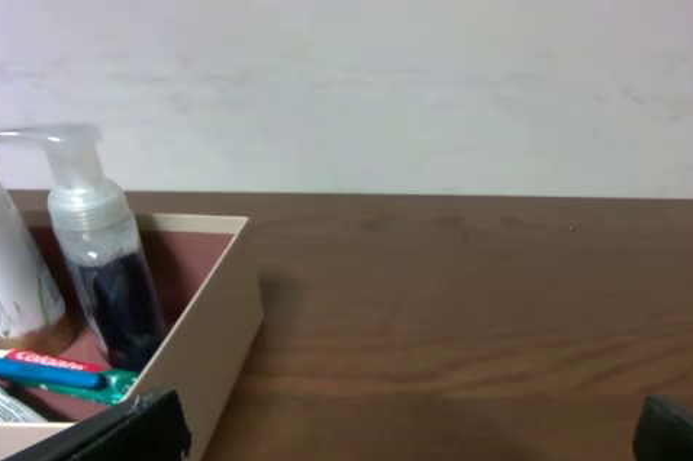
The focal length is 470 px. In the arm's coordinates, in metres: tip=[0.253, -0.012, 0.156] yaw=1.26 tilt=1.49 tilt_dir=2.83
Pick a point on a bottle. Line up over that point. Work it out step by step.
Bottle: pixel (93, 219)
Where the gripper would land: below the image
Gap right in the image ≈ -0.189 m
Gap up in the image ≈ 0.190 m
Image right, in the arm's axes = (cos(yaw), sin(yaw)) = (cos(1.26), sin(1.26)) = (0.306, 0.952)
Image up, in the arm's axes = (-sin(yaw), cos(yaw)) = (-0.952, 0.306)
Move = gap right * image right + gap up * image up = -0.189 * (0.306, 0.952) + 0.190 * (-0.952, 0.306) = (-0.239, -0.122) m
Goal = tip + move = (0.253, -0.012) + (-0.239, -0.122) = (0.014, -0.134) m
Distance to move = sqrt((-0.239)^2 + (-0.122)^2) = 0.268 m
Lined up before the move (within 0.02 m)? 0.268 >= 0.02, so no
